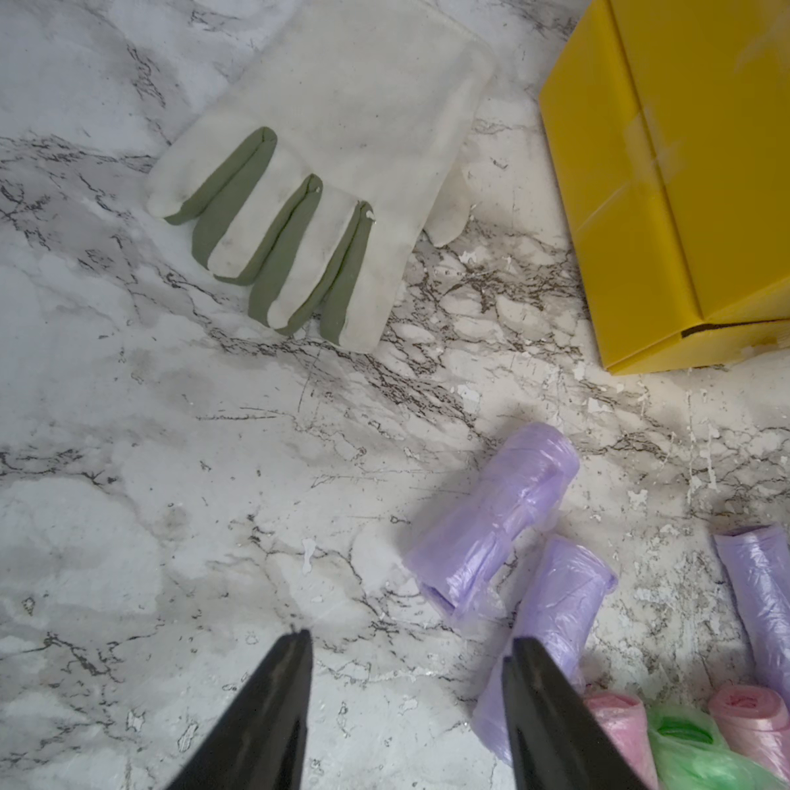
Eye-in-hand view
The sideways and vertical offset from the gripper's axis to the pink roll at <759, 728> is 18.4cm right and 15.6cm down.
Aligning the TCP with the glove at <307, 171> requires a shift to the left.
For the fingertips to be even with the pink roll at <759, 728>, the arm must advance 7.0cm.
According to the wrist camera, the glove at <307, 171> sits relative to the claw's center line at 8.4cm up.
